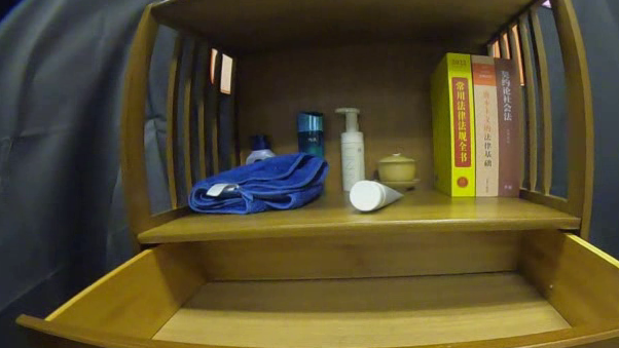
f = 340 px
Q1. Where in the image do you see a small lidded jar, and how far from the camera (in m)?
A1. column 397, row 167, 0.588 m

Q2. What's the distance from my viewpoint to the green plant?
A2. Green plant not found.

Q3. From point column 332, row 281, how far is the folded blue towel at column 259, row 183?
A3. 0.191 m.

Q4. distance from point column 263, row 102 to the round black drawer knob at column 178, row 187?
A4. Can't see any round black drawer knob.

Q5. Say the depth of the pump bottle.
A5. 0.640 m.

